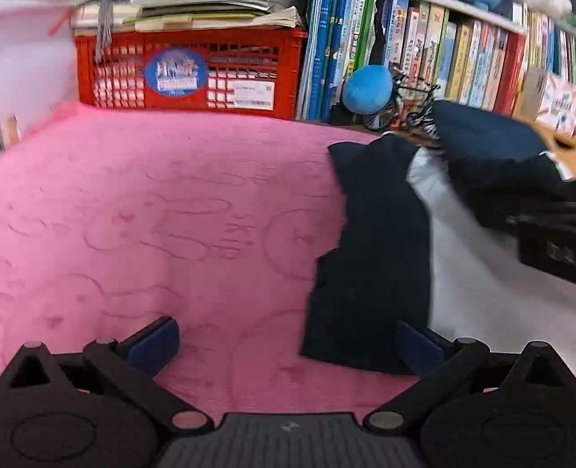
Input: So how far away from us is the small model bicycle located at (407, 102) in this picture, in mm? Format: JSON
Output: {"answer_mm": 476}
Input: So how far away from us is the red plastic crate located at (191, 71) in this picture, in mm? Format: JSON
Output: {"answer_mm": 435}
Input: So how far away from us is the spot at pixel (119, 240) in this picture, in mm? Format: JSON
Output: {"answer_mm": 203}
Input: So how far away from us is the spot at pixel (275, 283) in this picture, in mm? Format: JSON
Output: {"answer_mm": 187}
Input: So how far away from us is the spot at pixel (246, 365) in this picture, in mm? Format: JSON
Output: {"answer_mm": 142}
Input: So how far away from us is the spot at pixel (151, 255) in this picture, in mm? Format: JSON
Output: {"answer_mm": 195}
